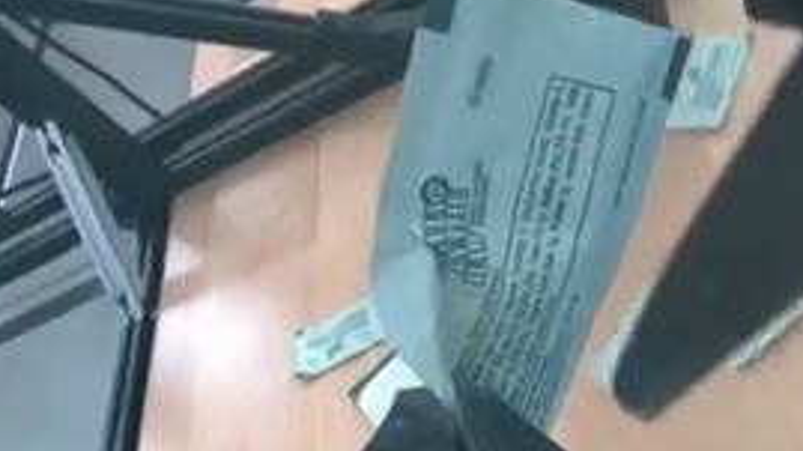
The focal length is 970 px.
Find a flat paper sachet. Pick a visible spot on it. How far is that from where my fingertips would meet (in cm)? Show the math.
Where the fingertips would meet: pixel (442, 429), depth: about 10.9 cm
Flat paper sachet: pixel (529, 225), depth: about 11.9 cm
Forward = object depth - fingertip depth = 11.9 - 10.9 = 1.0 cm
Right of the fingertips: about 1.2 cm
Down from the fingertips: about -2.3 cm
Total distance = sqrt(forward^2 + right^2 + down^2) = sqrt(1.0^2 + 1.2^2 + (-2.3)^2) = 2.8 cm
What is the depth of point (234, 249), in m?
0.67
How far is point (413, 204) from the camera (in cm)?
12.0
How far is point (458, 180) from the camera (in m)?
0.12
